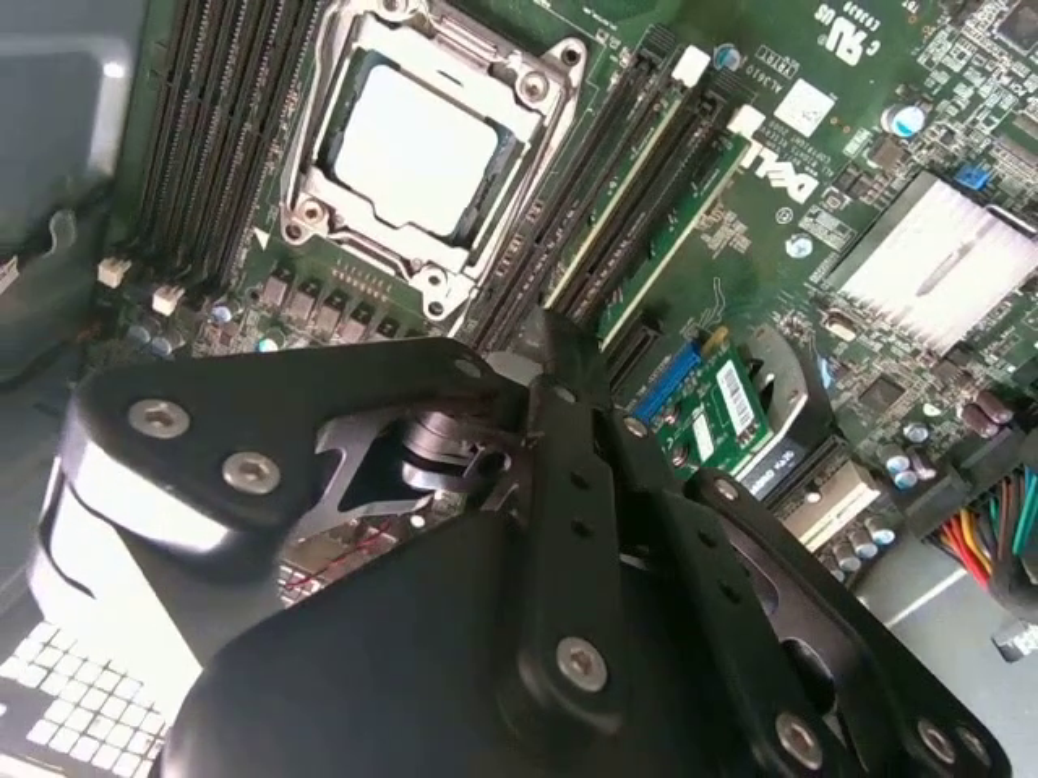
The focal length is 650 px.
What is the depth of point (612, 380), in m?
0.23
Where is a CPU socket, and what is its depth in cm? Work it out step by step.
Position in the image: (430, 133)
Opposite edges: (298, 125), (535, 187)
Size in pixels = sqrt((535 - 298)**2 + (187 - 125)**2) = 245 px
True size ~ 7.8 cm
Depth = focal length * true size / size in pixels = 650 * 7.8 / 245 = 20.7 cm
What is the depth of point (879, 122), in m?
0.19
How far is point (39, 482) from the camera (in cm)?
21.2
